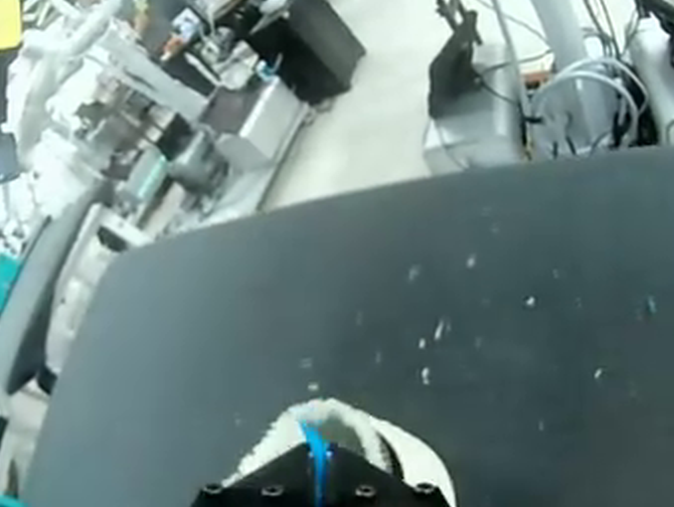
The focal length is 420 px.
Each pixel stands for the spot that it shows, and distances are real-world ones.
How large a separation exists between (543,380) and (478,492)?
50mm

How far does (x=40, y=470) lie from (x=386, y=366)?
1.631 ft

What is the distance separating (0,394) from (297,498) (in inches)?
53.94

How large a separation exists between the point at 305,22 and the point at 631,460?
84.92 inches

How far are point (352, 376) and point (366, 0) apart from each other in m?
3.274

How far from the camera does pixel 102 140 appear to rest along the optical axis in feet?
11.039

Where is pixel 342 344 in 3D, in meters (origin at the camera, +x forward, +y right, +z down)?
(0.216, 0.003, 0.048)

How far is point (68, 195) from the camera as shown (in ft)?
12.155

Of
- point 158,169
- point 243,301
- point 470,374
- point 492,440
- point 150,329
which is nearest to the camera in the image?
point 492,440

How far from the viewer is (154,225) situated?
270.7cm

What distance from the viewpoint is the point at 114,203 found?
1.170 m

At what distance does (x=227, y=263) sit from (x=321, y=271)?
0.366 ft

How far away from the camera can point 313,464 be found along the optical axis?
3.78 inches

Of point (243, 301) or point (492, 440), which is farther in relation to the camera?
point (243, 301)

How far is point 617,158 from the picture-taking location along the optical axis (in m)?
0.176

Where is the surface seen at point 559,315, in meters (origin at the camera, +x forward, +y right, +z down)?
(0.155, 0.092, 0.023)

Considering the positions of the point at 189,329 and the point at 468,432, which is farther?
the point at 189,329

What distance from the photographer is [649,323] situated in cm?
12.9

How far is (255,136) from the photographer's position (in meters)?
1.832

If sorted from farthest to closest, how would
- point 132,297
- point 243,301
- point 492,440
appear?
point 132,297 → point 243,301 → point 492,440

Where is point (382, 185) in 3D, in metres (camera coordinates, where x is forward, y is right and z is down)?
(0.272, 0.030, -0.044)

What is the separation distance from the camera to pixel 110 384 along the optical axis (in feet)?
1.197

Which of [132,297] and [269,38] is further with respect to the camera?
[269,38]
